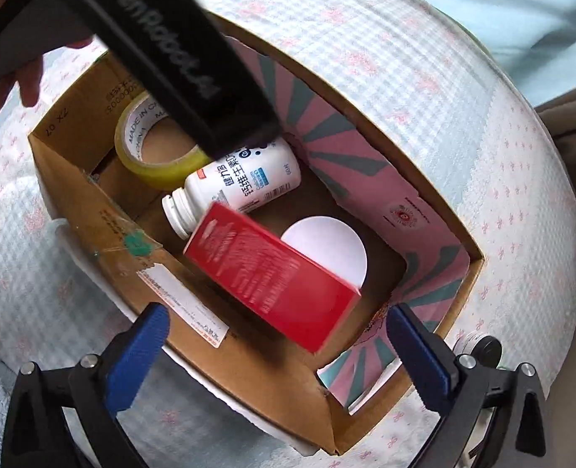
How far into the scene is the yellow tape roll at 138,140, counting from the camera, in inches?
7.6
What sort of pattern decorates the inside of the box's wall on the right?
It has pink and grey-green rays fanning out like a sunburst.
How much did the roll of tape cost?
The photo can't tell us that.
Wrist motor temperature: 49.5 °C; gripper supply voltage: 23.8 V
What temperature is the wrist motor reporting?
49.5 °C
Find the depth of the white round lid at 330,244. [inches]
6.7
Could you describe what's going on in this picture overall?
An open cardboard box holding several household items sits on a patterned cloth surface. Two blue-padded gripper fingers reach in from the bottom of the view, and a dark device with part of a hand beside it shows at the upper left.
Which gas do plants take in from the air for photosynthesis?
Carbon dioxide
